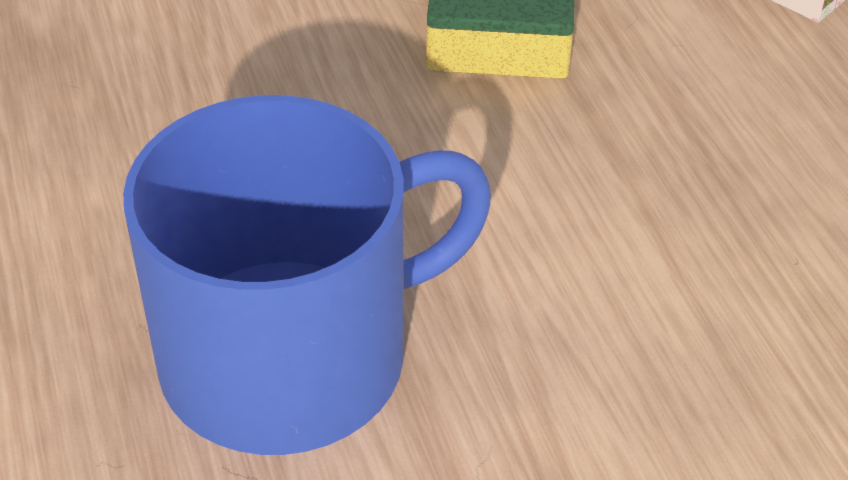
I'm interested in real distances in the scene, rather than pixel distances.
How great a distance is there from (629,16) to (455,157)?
0.201 m

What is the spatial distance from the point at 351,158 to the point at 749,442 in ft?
0.536

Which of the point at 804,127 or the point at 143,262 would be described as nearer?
the point at 143,262

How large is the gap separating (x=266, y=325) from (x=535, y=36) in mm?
220

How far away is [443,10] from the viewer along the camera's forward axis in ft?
1.904

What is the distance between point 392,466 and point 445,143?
6.24 inches

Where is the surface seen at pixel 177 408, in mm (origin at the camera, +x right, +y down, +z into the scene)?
(-82, 56, 467)

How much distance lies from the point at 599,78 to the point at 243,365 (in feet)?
0.785

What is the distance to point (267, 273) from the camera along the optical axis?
1.680 feet

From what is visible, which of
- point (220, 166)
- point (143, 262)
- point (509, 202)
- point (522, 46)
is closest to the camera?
point (143, 262)

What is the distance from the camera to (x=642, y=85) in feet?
1.950

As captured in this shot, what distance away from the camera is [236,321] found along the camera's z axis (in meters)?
0.413

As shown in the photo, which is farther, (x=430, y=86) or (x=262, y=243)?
(x=430, y=86)

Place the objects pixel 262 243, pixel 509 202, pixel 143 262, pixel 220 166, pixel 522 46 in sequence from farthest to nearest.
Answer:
pixel 522 46 → pixel 509 202 → pixel 262 243 → pixel 220 166 → pixel 143 262

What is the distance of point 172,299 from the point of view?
0.418 metres

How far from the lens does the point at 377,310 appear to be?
0.436 meters

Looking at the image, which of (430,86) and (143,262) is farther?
(430,86)

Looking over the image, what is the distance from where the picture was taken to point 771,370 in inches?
19.23

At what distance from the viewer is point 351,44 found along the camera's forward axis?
0.612 metres

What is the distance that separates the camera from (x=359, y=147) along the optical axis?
18.06 inches

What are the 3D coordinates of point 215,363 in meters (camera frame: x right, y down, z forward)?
(-0.064, 0.038, 0.431)

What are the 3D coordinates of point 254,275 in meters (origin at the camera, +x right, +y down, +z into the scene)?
(-0.062, 0.013, 0.511)

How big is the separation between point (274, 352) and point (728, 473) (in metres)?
0.155
